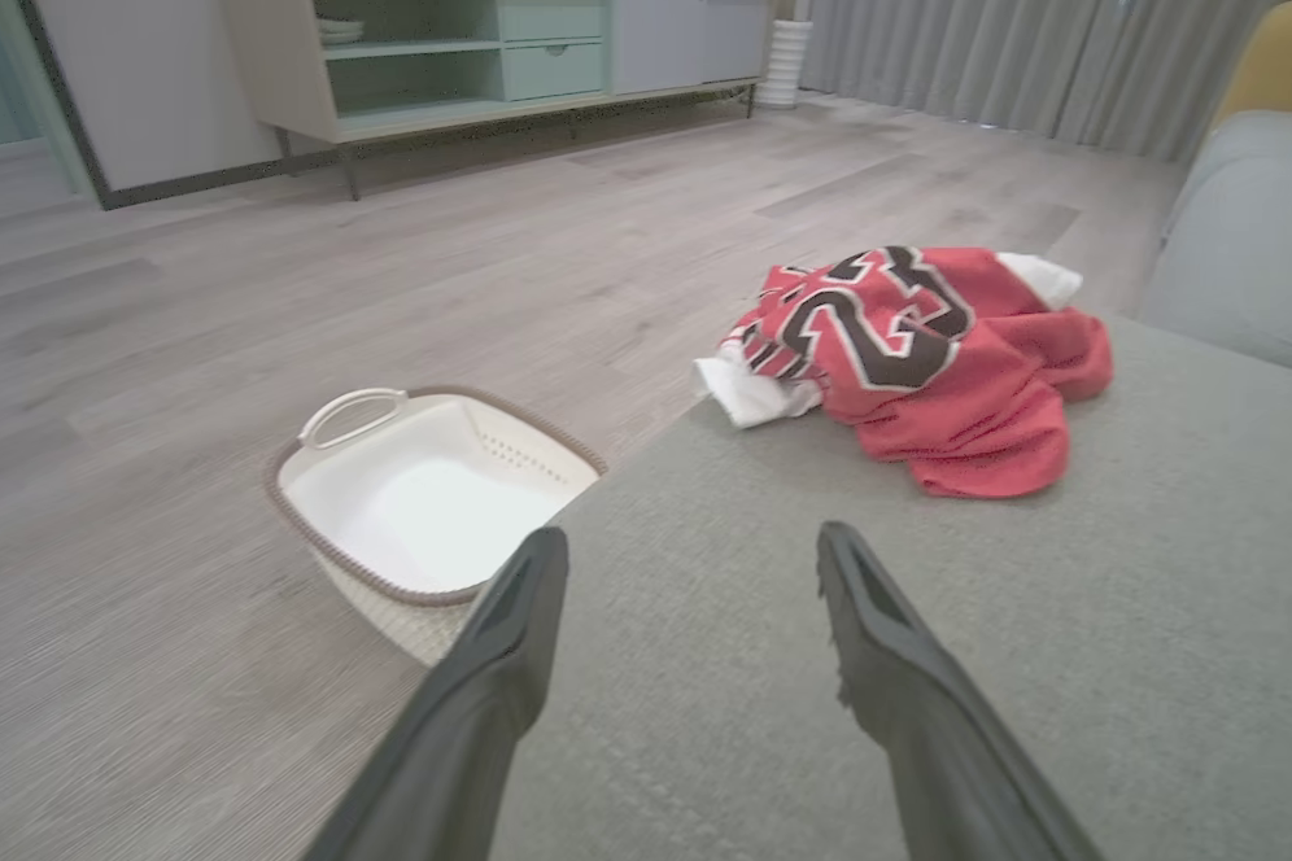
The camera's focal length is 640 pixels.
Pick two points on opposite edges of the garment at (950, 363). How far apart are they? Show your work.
Real size ≈ 15.2 cm
Opposite edges: (759, 295), (1063, 404)
Size in the image = √((1063 − 759)² + (404 − 295)²) = 323 px
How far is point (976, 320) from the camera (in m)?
0.275
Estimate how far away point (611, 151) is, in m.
2.220
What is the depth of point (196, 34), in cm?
148.6
